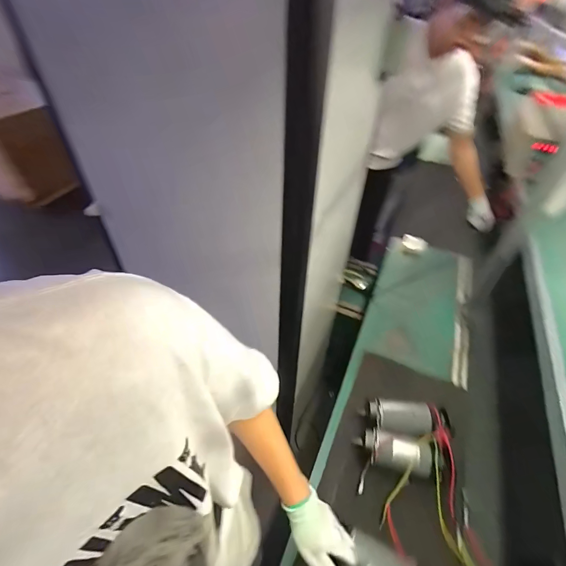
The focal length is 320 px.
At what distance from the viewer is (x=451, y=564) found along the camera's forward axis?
0.663 metres

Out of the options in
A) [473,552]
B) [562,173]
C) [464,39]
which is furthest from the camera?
[464,39]

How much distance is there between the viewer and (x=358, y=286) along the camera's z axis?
1.546 meters

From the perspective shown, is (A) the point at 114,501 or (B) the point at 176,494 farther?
(B) the point at 176,494

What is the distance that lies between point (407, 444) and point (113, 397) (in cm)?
77.3

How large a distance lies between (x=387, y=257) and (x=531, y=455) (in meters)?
0.871

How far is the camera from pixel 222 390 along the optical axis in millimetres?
306

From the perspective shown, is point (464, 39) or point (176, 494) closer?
point (176, 494)

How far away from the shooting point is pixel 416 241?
146.2 centimetres

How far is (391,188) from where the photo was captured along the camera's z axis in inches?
92.98

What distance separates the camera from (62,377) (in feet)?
0.556

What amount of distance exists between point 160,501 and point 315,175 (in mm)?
479

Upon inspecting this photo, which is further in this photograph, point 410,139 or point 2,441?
point 410,139

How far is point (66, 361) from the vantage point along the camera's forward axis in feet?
0.558

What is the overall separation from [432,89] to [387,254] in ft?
2.129

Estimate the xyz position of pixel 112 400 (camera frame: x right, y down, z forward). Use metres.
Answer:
(-0.102, 0.070, 0.189)

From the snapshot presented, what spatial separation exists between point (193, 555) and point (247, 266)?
523mm

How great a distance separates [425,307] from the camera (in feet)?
4.101

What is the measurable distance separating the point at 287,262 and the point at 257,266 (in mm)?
70

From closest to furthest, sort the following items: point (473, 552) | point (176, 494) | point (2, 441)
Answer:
point (2, 441)
point (176, 494)
point (473, 552)

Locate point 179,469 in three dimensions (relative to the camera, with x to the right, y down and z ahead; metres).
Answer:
(-0.082, 0.147, 0.250)

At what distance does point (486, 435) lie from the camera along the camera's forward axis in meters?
0.791

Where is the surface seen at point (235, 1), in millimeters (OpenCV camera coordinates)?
(-58, -350, 393)
